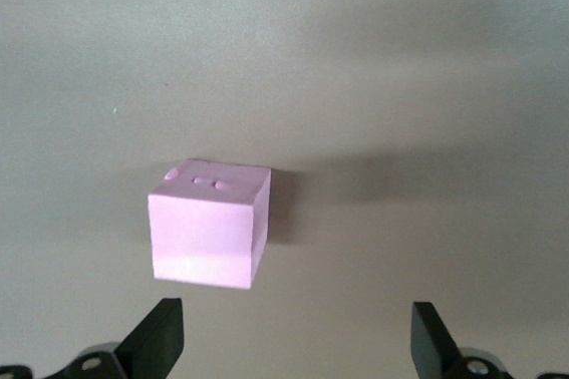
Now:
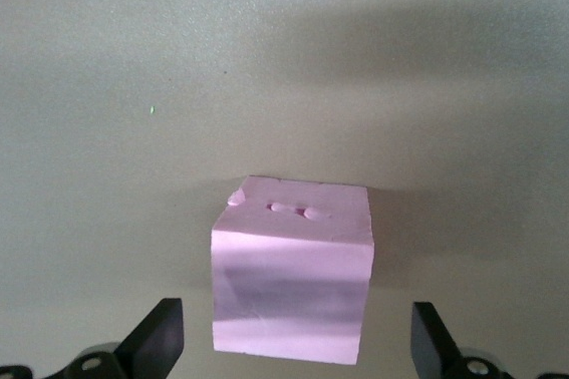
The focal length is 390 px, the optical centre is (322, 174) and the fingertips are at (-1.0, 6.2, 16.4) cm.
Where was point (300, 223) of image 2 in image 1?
[210, 191]
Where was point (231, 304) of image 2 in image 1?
[164, 246]
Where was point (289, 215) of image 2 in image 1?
[205, 186]
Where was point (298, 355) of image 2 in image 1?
[210, 281]
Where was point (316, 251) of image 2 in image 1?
[218, 208]
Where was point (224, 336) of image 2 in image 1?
[160, 268]
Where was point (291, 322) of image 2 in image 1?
[204, 257]
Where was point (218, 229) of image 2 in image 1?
[152, 193]
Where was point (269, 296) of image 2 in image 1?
[189, 240]
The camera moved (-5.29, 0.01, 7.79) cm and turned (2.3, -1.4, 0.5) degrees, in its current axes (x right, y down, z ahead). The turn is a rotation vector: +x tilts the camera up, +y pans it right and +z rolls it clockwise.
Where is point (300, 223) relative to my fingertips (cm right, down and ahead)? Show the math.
In image 1: (210, 191)
Lens distortion: small
With the camera's turn undone = (210, 191) rotated by (-2.3, 1.4, -0.5) degrees = (220, 207)
Disparity in x = 220 - 300 = -80 px
Pixels from centre = 220 - 322 = -102 px
Depth = (focal length * move right - pixels from centre * move ahead) / disparity = (390 * (-5.29) - (-102) * 7.79) / (-80) = (-2063.1 - (-794.58)) / (-80) = -1268.52 / (-80) = 15.9 cm
Right of the camera = (x - centre x) * depth / focal length = (300 - 322) * 15.9 / 390 = -0.9 cm
Down from the camera = (y - centre y) * depth / focal length = (223 - 174) * 15.9 / 390 = 2.0 cm
Offset = (right, down, depth) - fingertips = (-0.9, 2.0, 15.9) - (-1.0, 6.2, 16.4) = (0.1, -4.2, -0.5) cm
Between the fingers? no
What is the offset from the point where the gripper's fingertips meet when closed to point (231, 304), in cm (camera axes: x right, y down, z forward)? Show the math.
In image 1: (164, 246)
Lens distortion: small
With the camera's turn undone = (164, 246) rotated by (-2.3, 1.4, -0.5) degrees = (174, 263)
Disparity in x = 174 - 231 = -57 px
Pixels from centre = 174 - 322 = -148 px
Depth = (focal length * move right - pixels from centre * move ahead) / disparity = (390 * (-5.29) - (-148) * 7.79) / (-57) = (-2063.1 - (-1152.92)) / (-57) = -910.18 / (-57) = 16.0 cm
Right of the camera = (x - centre x) * depth / focal length = (231 - 322) * 16.0 / 390 = -3.7 cm
Down from the camera = (y - centre y) * depth / focal length = (304 - 174) * 16.0 / 390 = 5.3 cm
Offset = (right, down, depth) - fingertips = (-3.7, 5.3, 16.0) - (-1.0, 6.2, 16.4) = (-2.7, -0.9, -0.4) cm
Between the fingers? maybe
